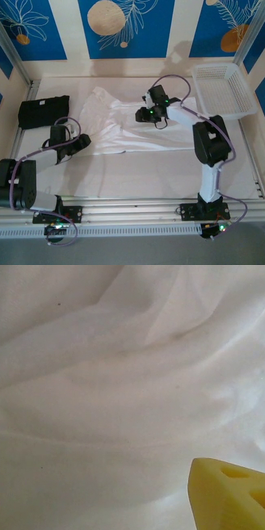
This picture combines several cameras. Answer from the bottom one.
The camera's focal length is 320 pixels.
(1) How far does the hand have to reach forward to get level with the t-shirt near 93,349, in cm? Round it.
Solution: 4 cm.
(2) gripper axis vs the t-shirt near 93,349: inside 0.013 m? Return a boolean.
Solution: False
